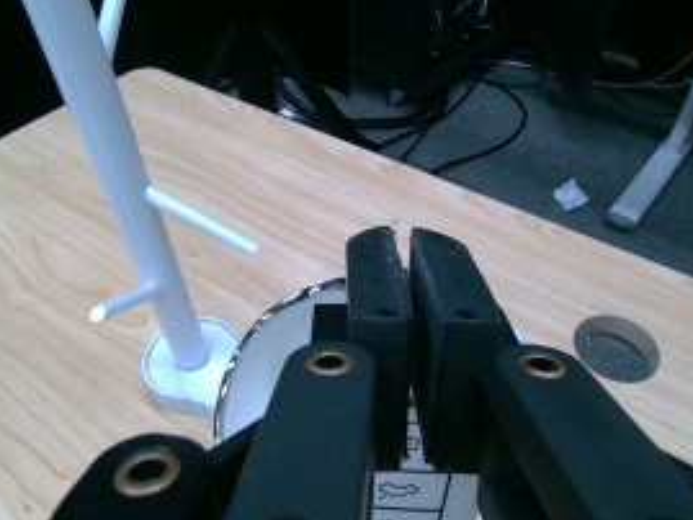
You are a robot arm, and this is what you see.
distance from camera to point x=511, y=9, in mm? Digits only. 1753
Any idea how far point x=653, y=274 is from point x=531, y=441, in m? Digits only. 0.366
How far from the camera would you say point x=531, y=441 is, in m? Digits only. 0.061
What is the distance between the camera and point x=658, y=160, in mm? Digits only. 1445
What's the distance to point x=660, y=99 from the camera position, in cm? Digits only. 169.5
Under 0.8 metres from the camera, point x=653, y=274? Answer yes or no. Yes.
